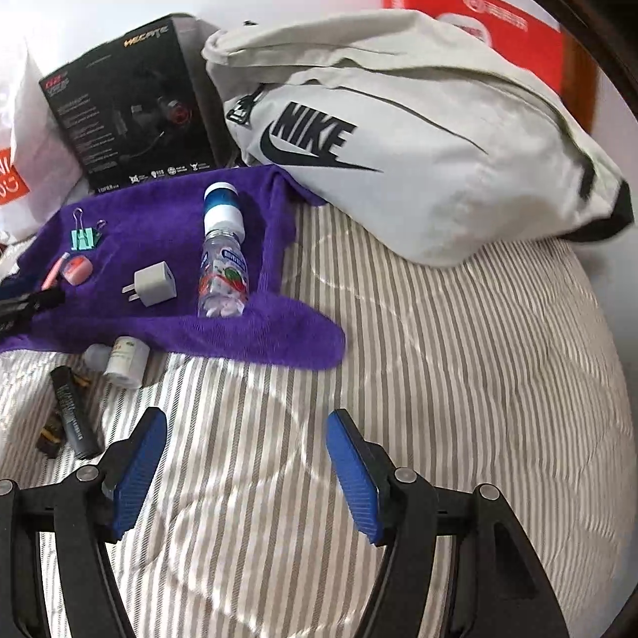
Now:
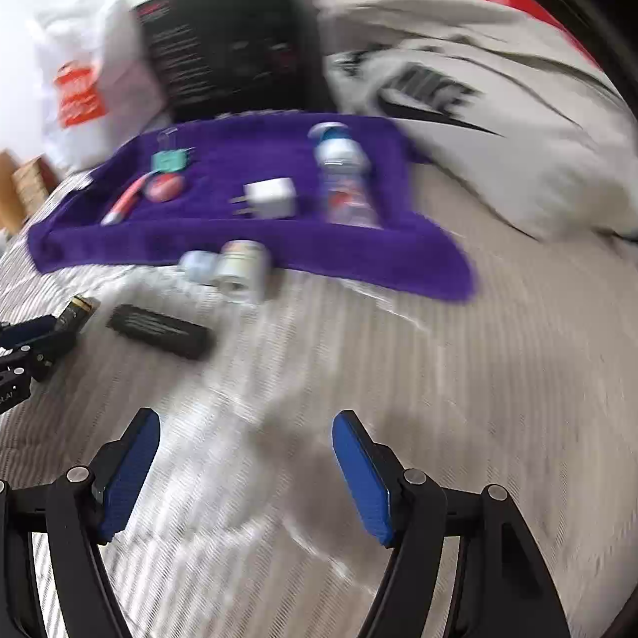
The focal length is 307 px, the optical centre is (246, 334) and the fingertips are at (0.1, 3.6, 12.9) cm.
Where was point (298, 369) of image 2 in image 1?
[172, 448]
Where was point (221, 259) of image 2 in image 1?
[110, 355]
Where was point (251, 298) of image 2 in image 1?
[136, 384]
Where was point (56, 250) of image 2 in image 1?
out of view
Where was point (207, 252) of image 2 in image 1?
[103, 345]
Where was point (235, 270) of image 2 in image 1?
[118, 367]
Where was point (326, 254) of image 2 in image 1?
[197, 340]
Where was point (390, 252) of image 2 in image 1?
[251, 334]
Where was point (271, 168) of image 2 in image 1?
[167, 240]
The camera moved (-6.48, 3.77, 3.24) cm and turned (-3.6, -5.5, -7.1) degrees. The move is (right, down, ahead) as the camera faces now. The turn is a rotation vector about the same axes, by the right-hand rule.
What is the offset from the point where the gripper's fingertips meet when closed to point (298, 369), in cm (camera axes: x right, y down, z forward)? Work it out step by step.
Match in image 1: (172, 448)
Lens distortion: small
Corrected for the turn = (172, 448) rotated by (3.6, 5.5, 7.1) degrees = (192, 417)
Shift in x = 192 − 298 = -106 px
Pixels from centre = 192 − 246 = -54 px
Depth = (focal length × move right − pixels from centre × move ahead) / shift = (307 × (-6.48) − (-54) × 3.24) / (-106) = (-1989.36 − (-174.96)) / (-106) = -1814.4 / (-106) = 17.1 cm
Right of the camera = (x − centre x) × depth / focal length = (298 − 246) × 17.1 / 307 = 2.9 cm
Down from the camera = (y − centre y) × depth / focal length = (369 − 334) × 17.1 / 307 = 1.9 cm
From the fingertips = (right, down, depth) − fingertips = (2.9, 1.9, 17.1) − (0.1, 3.6, 12.9) = (2.8, -1.7, 4.2) cm
Between the fingers? no
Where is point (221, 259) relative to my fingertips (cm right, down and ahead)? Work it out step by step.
Match in image 1: (110, 355)
Lens distortion: too large to triangulate
Depth ≈ 18.9 cm
Right of the camera ≈ -1.6 cm
Down from the camera ≈ -4.8 cm
From the fingertips = (right, down, depth) − fingertips = (-1.6, -4.8, 18.9) − (0.1, 3.6, 12.9) = (-1.7, -8.4, 6.0) cm
Between the fingers? no
